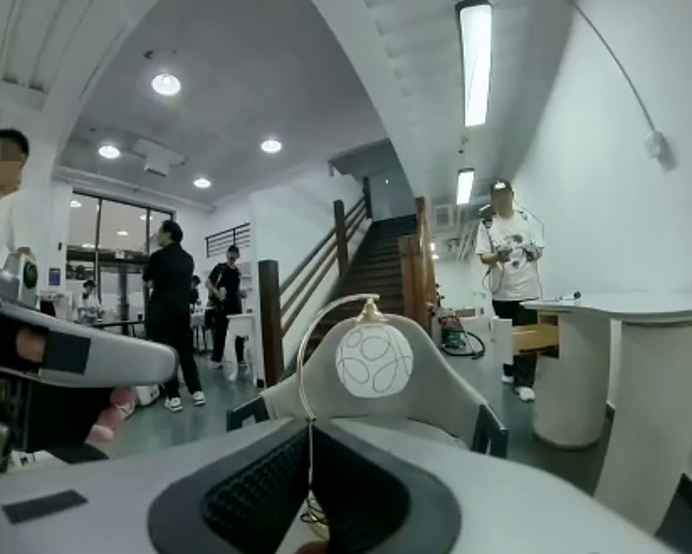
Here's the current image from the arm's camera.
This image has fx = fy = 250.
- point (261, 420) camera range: 49 cm.
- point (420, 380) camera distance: 57 cm.
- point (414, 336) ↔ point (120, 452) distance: 176 cm.
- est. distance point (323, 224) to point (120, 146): 464 cm.
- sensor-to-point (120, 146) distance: 376 cm.
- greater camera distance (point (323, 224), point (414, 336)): Point (323, 224).
